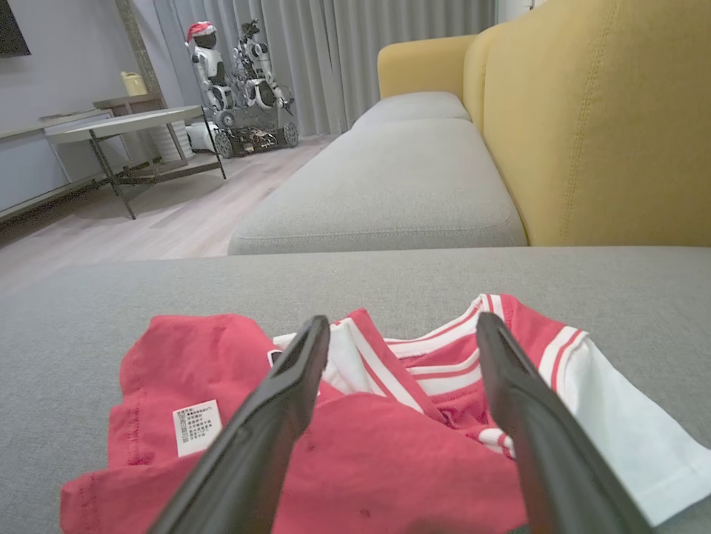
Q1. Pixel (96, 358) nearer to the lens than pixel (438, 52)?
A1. yes

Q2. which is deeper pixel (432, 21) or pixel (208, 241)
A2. pixel (432, 21)

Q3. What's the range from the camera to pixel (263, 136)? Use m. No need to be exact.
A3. 3.3 metres

